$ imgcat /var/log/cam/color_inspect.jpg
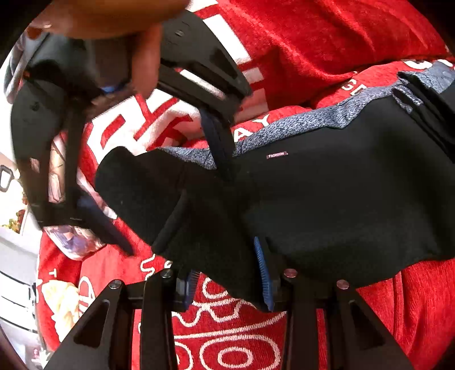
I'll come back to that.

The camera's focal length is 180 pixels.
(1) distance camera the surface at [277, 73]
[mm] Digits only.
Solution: 196
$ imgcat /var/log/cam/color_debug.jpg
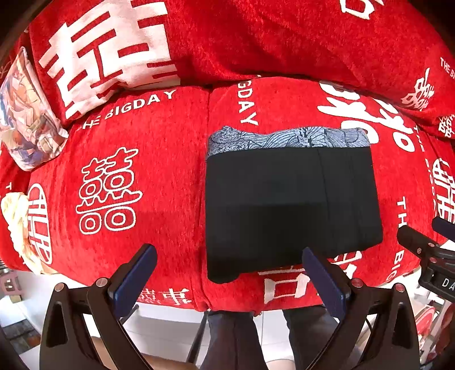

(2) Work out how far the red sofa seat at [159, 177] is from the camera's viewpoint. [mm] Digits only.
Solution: 319
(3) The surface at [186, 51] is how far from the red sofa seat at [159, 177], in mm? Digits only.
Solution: 261
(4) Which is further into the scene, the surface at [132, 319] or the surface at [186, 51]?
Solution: surface at [132, 319]
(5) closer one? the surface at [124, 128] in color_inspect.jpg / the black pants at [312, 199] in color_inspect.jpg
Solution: black pants at [312, 199] in color_inspect.jpg
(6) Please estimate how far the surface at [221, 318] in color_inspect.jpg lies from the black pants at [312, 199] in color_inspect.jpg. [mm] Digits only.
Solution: 144
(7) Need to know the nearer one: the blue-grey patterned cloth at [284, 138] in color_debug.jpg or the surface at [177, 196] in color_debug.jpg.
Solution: blue-grey patterned cloth at [284, 138] in color_debug.jpg
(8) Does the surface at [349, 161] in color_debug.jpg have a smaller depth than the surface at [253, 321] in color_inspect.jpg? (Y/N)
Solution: N
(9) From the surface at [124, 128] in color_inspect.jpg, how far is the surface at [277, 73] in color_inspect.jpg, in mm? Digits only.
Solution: 264
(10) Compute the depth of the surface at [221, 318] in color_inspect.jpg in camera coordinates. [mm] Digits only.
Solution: 142
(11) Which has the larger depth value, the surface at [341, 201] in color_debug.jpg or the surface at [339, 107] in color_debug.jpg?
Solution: surface at [339, 107] in color_debug.jpg
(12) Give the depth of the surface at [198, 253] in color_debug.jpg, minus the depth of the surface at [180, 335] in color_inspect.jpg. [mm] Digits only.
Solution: 158
